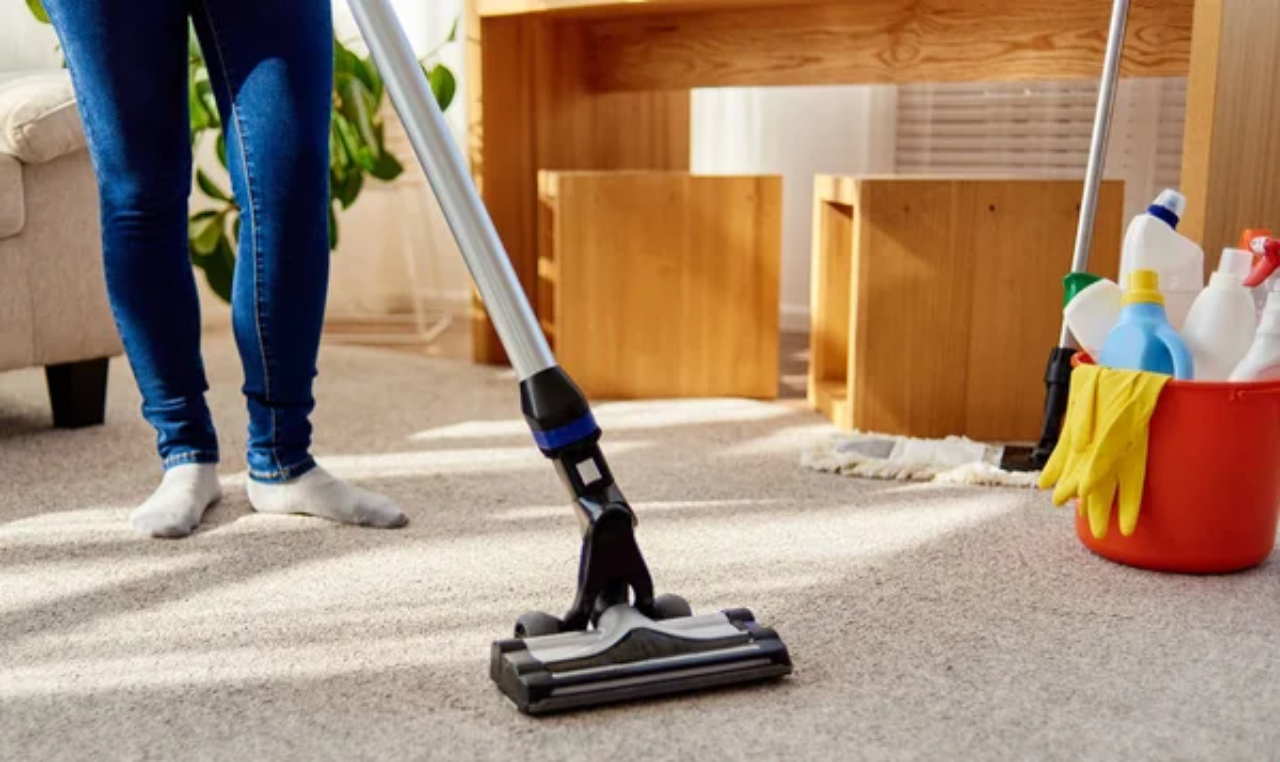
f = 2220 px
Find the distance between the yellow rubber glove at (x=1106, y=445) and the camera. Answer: About 7.7 ft.
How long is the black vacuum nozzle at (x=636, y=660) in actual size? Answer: About 0.9 ft.
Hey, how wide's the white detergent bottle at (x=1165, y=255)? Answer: About 0.3 ft.
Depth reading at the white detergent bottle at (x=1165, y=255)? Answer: About 8.1 ft.
